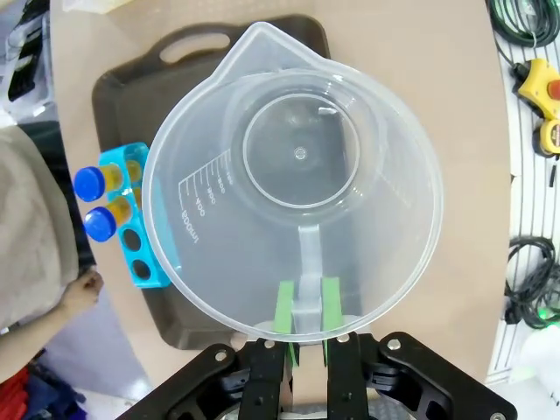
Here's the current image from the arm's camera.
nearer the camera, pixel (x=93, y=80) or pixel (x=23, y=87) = pixel (x=93, y=80)
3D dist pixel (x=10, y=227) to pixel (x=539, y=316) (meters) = 0.982
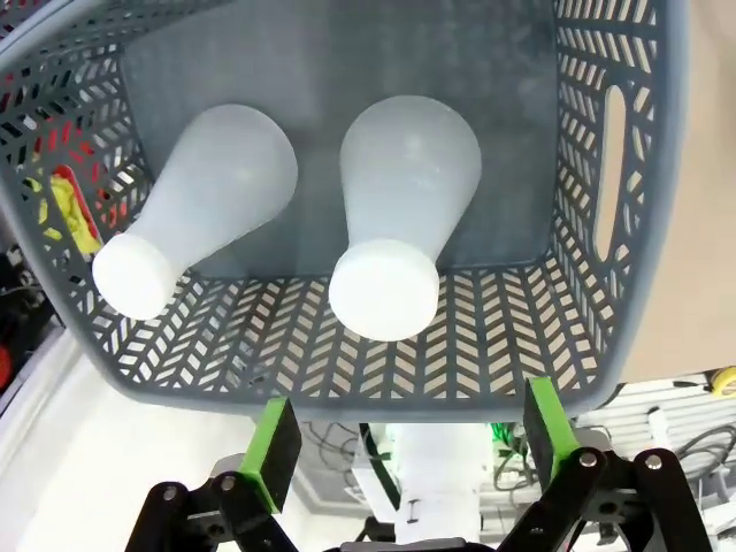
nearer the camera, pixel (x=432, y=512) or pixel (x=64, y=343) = pixel (x=432, y=512)
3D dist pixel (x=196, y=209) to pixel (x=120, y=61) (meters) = 0.156
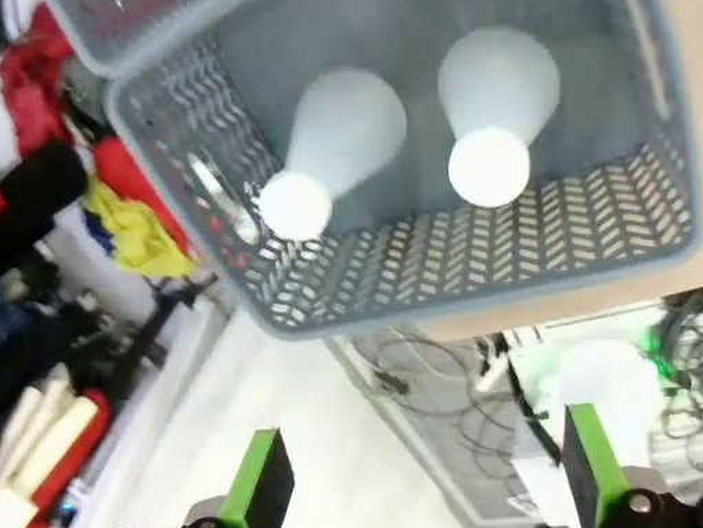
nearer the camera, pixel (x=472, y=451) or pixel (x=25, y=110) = pixel (x=25, y=110)
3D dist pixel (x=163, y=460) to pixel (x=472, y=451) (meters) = 1.428
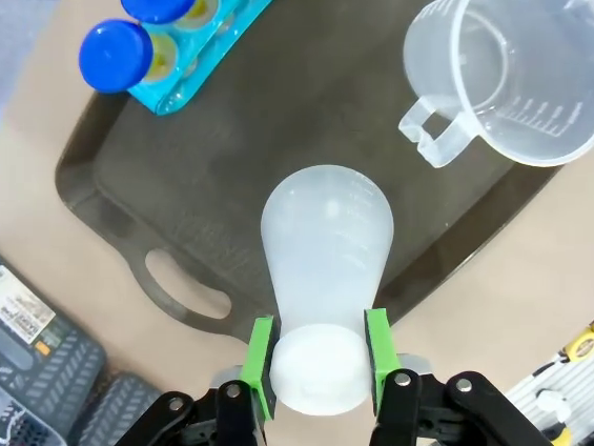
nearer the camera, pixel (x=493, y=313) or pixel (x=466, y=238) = pixel (x=466, y=238)
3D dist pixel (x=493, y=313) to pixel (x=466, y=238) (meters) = 0.107
